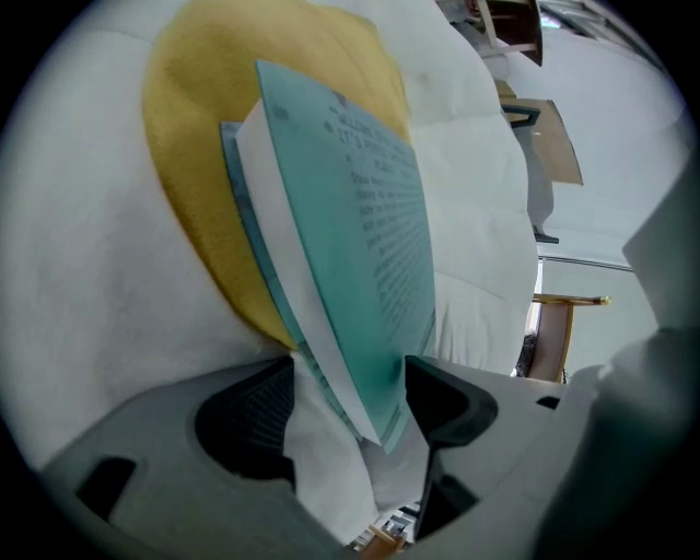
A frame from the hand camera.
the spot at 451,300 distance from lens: 28 centimeters
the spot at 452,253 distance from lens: 30 centimeters
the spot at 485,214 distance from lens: 28 centimeters
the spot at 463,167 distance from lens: 26 centimeters
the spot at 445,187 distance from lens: 28 centimeters
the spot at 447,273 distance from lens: 30 centimeters
